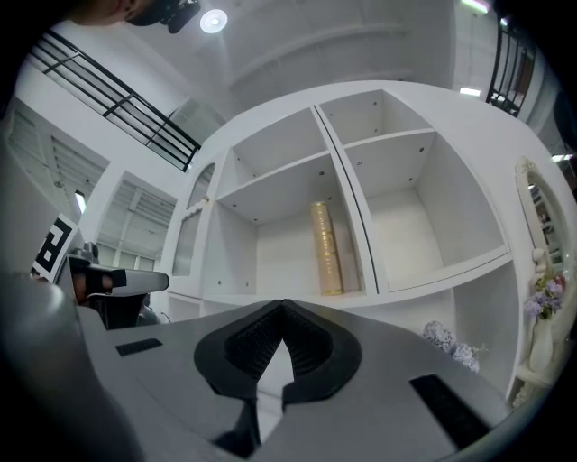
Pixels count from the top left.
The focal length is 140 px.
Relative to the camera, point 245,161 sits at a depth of 0.635 meters.
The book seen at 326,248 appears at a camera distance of 0.292 meters.
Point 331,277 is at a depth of 0.265 meters.
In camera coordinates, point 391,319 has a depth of 0.291 meters.
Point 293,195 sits 0.437 meters from the camera.
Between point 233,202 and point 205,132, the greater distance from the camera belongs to point 205,132.
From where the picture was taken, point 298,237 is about 0.520 meters away.
